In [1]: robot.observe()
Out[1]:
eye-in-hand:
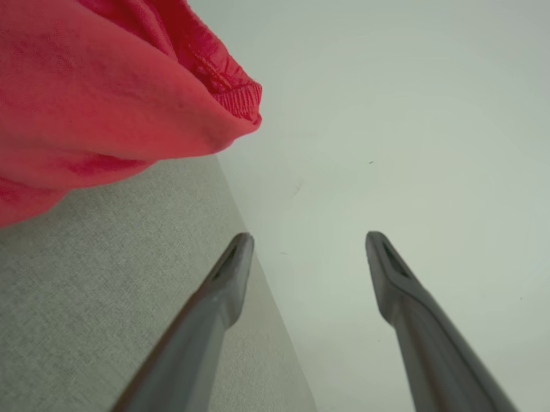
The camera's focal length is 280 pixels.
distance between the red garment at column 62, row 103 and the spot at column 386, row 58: 49.1 centimeters
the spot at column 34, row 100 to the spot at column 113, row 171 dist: 5.5 centimeters
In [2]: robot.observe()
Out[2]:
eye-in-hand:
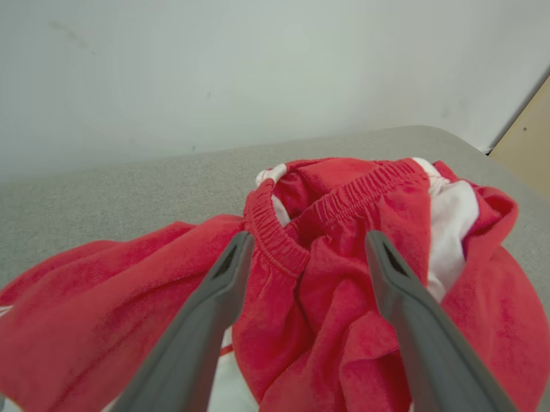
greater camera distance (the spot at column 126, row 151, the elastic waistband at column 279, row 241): The spot at column 126, row 151
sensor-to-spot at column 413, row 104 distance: 67.8 centimeters
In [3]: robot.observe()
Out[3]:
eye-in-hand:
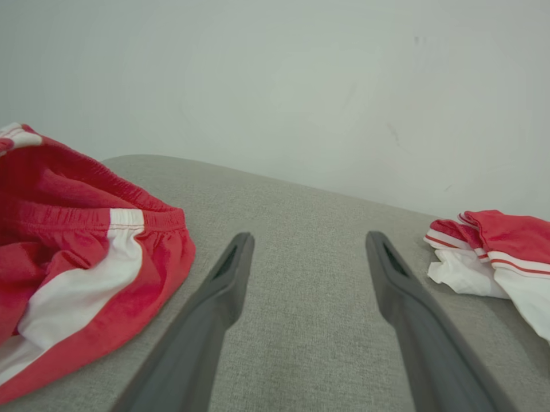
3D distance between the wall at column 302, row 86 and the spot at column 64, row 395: 49.8 centimeters
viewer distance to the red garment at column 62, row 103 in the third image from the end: 9.7 centimeters
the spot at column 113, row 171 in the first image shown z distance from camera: 14.3 centimeters
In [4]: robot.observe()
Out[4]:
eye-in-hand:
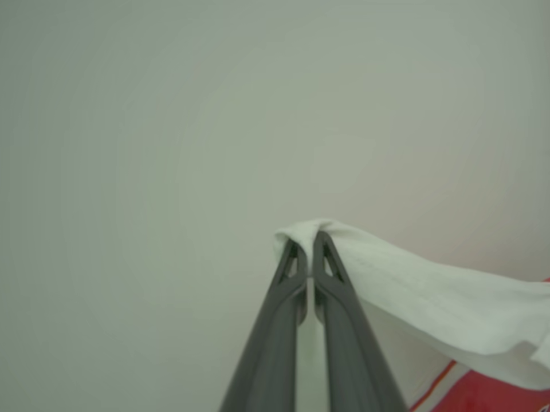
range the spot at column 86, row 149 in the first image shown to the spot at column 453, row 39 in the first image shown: 54.1 centimeters
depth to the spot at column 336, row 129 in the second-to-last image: 53.3 centimeters
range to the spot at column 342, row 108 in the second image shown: 57.9 centimeters
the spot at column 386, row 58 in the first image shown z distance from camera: 45.5 centimeters
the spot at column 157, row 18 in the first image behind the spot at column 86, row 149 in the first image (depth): 2.9 centimeters
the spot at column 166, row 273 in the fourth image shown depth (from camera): 30.3 centimeters
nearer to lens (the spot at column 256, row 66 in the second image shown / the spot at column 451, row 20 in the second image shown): The spot at column 256, row 66 in the second image shown
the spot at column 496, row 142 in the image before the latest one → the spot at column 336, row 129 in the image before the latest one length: 31.0 centimeters
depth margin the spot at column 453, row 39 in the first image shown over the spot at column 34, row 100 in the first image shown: 33.5 centimeters
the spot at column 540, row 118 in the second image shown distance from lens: 91.1 centimeters
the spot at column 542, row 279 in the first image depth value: 63.1 centimeters
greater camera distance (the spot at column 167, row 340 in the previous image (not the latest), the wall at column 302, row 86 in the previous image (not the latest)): The wall at column 302, row 86 in the previous image (not the latest)
